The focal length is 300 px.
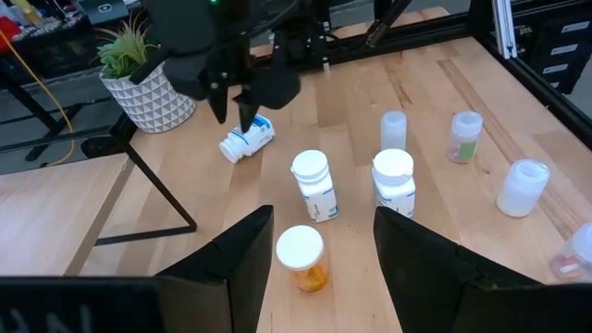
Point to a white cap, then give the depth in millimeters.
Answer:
(301, 257), 278 millimeters

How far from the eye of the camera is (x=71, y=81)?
3065 millimetres

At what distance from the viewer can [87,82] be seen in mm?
3062

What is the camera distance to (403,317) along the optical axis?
84 mm

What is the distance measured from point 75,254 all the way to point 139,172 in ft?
1.081

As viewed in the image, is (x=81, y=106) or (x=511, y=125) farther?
(x=81, y=106)

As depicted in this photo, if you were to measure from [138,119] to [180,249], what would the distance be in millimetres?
324

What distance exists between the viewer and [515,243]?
307mm

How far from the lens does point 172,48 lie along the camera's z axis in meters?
0.291

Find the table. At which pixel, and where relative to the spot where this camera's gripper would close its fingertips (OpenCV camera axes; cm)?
[242, 196], offset (-9.2, 2.0, 33.0)

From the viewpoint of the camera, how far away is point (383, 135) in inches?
16.16

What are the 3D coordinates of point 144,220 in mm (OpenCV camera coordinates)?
(-231, 76, 448)

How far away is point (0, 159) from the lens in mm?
2202

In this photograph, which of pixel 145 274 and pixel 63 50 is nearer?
pixel 145 274

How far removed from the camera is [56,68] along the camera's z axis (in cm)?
213.2

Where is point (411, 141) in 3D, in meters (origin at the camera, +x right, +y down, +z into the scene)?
(0.165, -0.041, 0.439)

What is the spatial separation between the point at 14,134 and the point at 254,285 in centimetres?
359.7

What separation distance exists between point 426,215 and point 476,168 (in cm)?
10.0

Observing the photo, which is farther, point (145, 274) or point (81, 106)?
point (81, 106)
